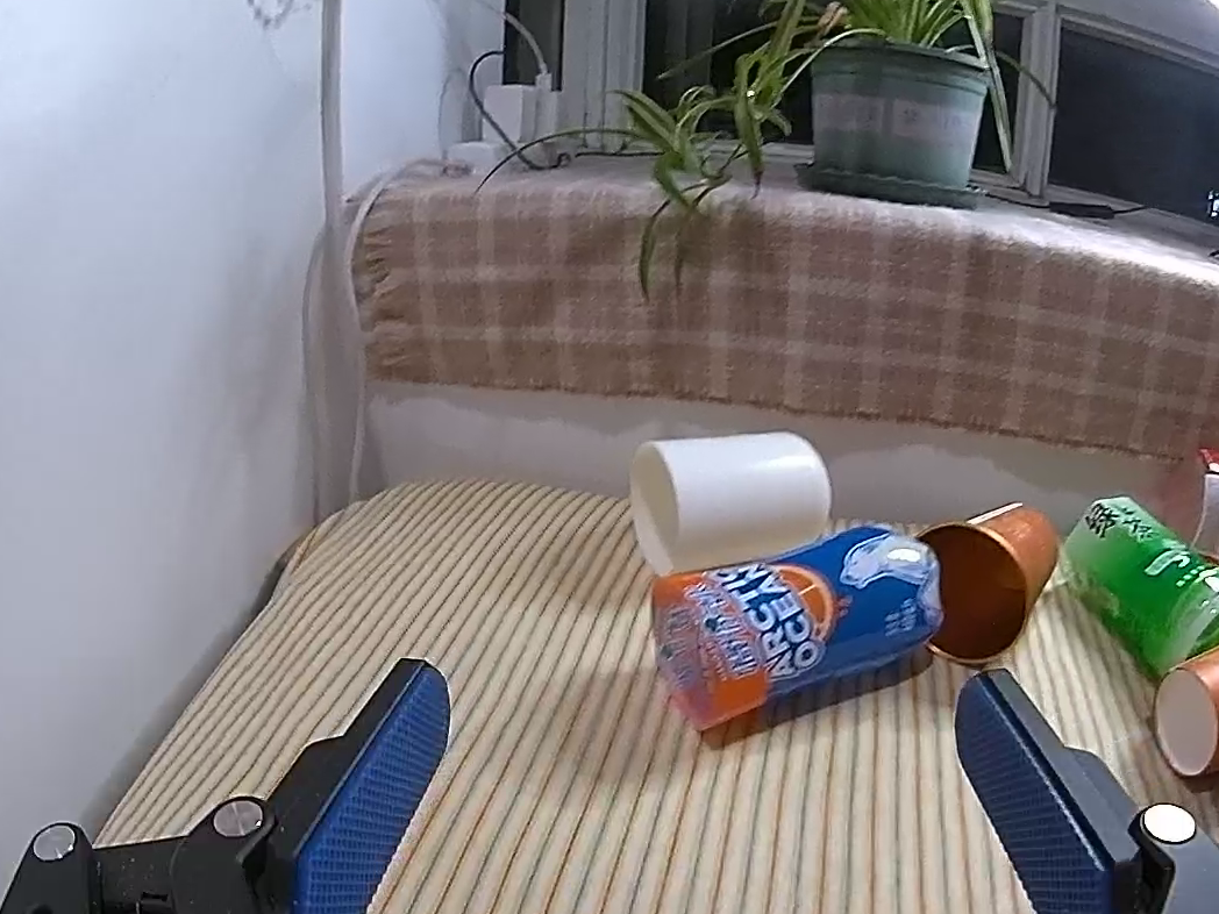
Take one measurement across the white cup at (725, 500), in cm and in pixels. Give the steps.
Real span: about 11.1 cm
Edges: (632, 511), (831, 489)
Span in the image = sqrt((831 - 632)^2 + (511 - 489)^2) = 200 px
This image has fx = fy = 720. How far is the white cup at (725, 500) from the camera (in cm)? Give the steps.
Depth = focal length * real span / span in the image = 720 * 11.1 / 200 = 40.0 cm
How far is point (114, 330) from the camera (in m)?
0.254
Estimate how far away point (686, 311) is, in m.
0.427
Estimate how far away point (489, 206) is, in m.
0.412
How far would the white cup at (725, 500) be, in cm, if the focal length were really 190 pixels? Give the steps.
Depth = focal length * real span / span in the image = 190 * 11.1 / 200 = 10.5 cm
